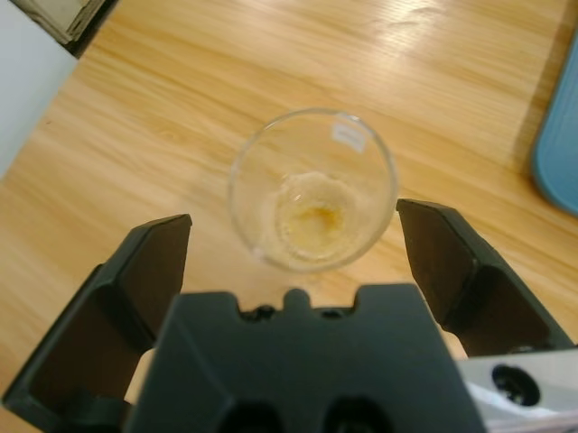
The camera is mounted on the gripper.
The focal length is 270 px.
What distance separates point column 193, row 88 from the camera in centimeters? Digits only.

23.0

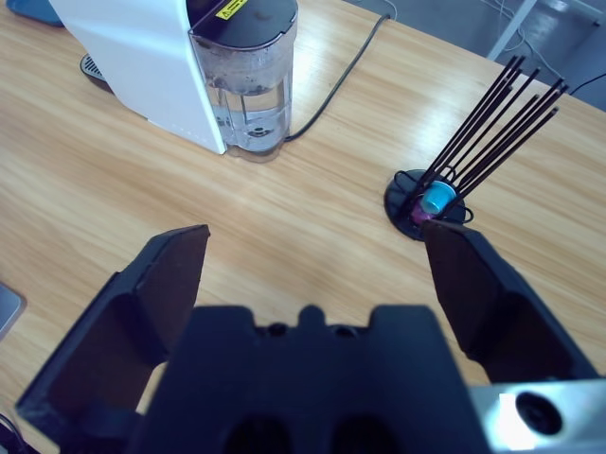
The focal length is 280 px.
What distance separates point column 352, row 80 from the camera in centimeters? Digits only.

46.7

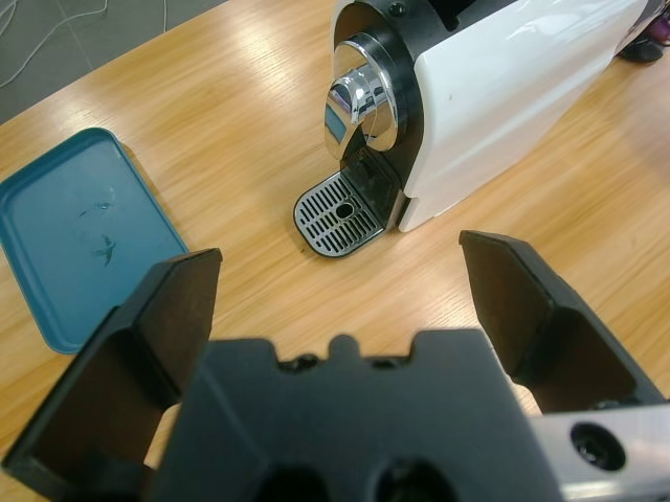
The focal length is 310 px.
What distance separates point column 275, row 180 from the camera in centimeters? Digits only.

36.6

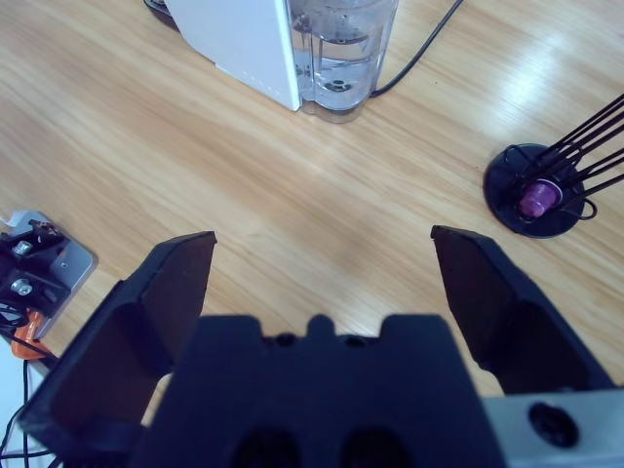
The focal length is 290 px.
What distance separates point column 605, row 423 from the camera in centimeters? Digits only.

4.3

